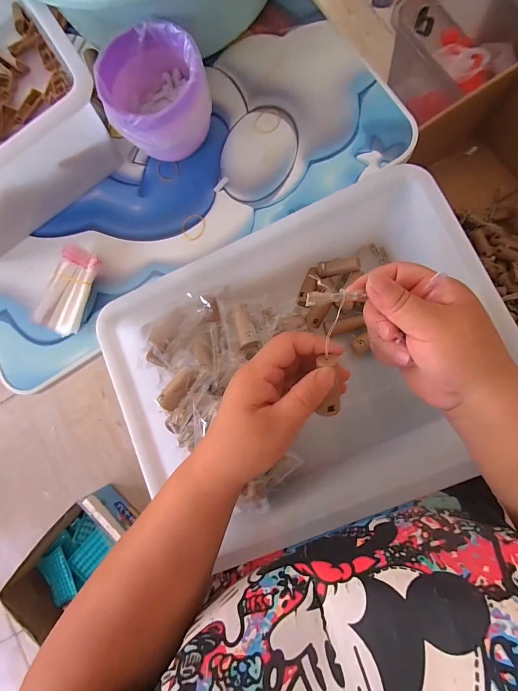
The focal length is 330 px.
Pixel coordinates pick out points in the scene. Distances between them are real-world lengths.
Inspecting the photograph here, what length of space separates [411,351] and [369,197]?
0.650 feet

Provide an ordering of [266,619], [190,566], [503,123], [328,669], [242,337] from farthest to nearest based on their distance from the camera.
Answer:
1. [503,123]
2. [242,337]
3. [190,566]
4. [266,619]
5. [328,669]

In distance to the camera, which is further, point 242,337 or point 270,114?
point 270,114

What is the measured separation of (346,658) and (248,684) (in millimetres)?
56

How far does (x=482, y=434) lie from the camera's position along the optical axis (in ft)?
0.721

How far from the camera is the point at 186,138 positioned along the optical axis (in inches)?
14.66

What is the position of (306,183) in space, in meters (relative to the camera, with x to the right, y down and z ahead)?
(0.056, -0.194, 0.392)

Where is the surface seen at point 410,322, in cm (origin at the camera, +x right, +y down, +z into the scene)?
(10.3, -1.5, 22.1)

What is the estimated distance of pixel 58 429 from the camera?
100.0 cm

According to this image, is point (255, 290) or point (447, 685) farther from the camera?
point (255, 290)

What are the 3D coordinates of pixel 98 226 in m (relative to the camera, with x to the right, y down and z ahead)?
(-0.214, -0.158, 0.438)

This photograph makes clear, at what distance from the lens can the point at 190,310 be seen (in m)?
0.379

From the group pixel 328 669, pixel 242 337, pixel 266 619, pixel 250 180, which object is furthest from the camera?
pixel 250 180

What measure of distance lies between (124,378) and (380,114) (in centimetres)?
42.4

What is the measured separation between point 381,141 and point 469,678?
0.463 m

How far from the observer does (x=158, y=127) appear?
33.7 centimetres

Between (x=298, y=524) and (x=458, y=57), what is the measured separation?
107.7 cm

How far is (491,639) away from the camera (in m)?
0.159

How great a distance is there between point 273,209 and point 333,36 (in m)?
0.242

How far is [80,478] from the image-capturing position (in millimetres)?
981

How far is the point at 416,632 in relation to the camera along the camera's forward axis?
176 millimetres

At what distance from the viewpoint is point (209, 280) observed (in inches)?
14.49
